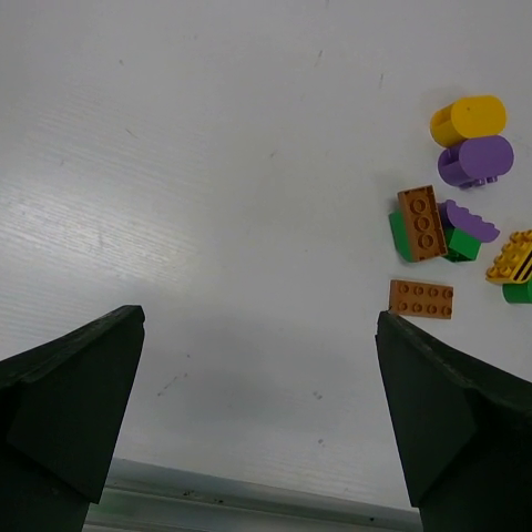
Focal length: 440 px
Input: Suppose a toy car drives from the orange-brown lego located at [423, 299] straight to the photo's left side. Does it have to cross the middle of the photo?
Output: yes
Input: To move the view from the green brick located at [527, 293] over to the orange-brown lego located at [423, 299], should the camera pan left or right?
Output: left
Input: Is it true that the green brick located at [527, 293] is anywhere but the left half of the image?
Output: yes
